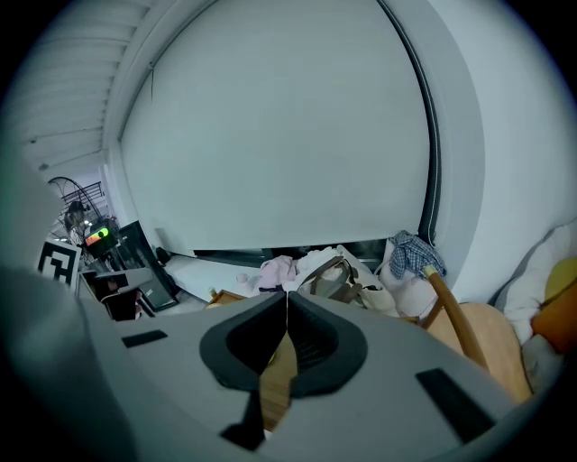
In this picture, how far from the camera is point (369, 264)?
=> 73.2 centimeters
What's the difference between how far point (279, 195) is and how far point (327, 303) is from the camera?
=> 55.6 centimeters
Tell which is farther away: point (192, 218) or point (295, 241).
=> point (192, 218)
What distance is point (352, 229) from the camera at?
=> 62.9 centimeters
